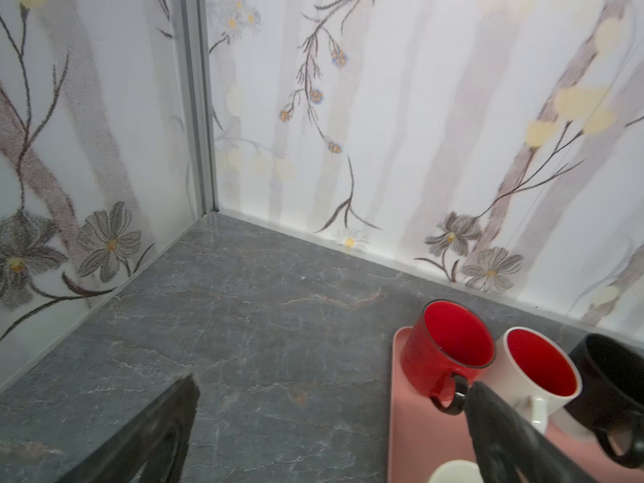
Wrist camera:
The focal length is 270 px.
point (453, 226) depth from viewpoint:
19.8 inches
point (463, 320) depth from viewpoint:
13.6 inches
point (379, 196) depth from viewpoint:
20.0 inches
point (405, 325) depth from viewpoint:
16.6 inches
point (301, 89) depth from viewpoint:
17.5 inches
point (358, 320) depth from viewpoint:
16.3 inches
